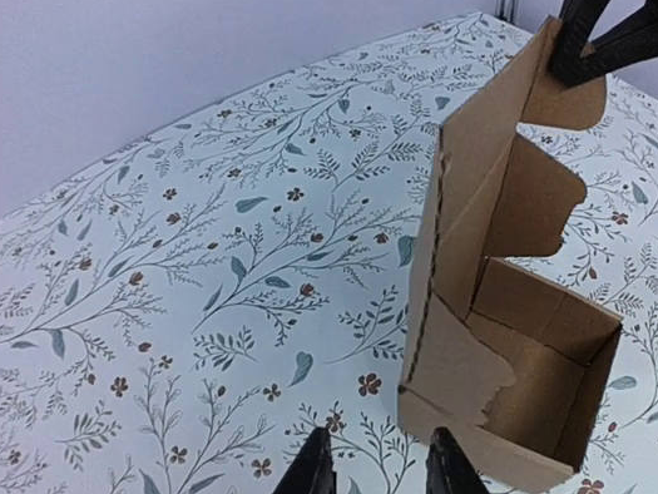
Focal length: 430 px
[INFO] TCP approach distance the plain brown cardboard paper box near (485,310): 7.1 inches.
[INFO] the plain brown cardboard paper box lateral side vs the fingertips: Right.
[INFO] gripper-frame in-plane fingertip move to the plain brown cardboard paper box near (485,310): Right: 2.9 inches / down: 3.6 inches.
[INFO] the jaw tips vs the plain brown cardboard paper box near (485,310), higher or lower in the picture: Lower.
